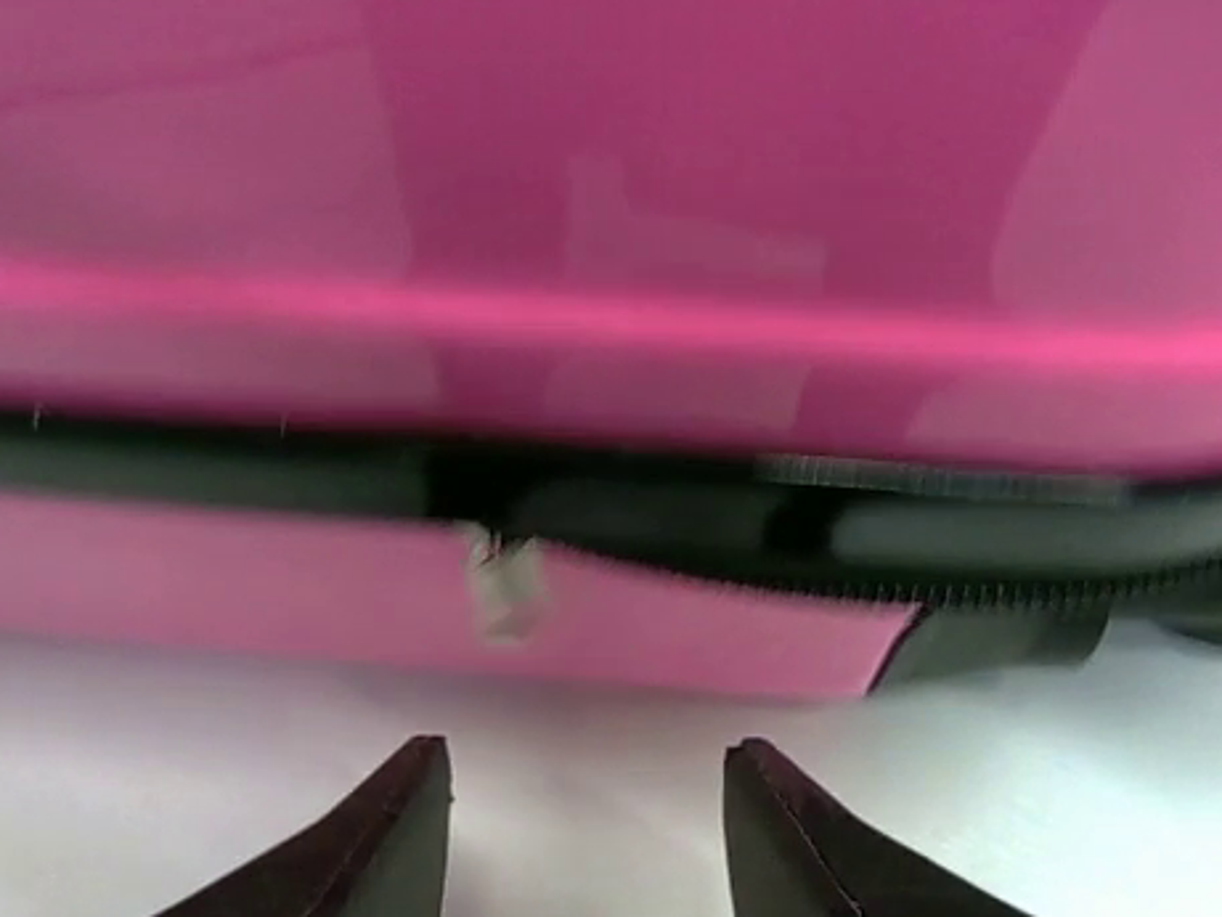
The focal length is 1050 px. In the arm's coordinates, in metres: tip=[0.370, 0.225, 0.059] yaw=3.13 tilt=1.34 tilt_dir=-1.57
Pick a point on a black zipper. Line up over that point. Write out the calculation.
Black zipper: at (984, 589)
Where the gripper would land: (608, 877)
Gap right in the image ≈ 0.049 m
Gap up in the image ≈ 0.009 m
Image right, in the arm's axes = (cos(yaw), sin(yaw)) = (cos(3.13), sin(3.13)) = (-1.000, 0.012)
Image up, in the arm's axes = (-sin(yaw), cos(yaw)) = (-0.012, -1.000)
Move = gap right · image right + gap up · image up = 0.049 · (-1.000, 0.012) + 0.009 · (-0.012, -1.000) = (-0.049, -0.008) m
Goal = tip + move = (0.370, 0.225) + (-0.049, -0.008) = (0.321, 0.217) m
Distance to move = √((-0.049)² + (-0.008)²) = 0.050 m
Lined up to begin with (within 0.02 m)? 0.050 ≥ 0.02, so no
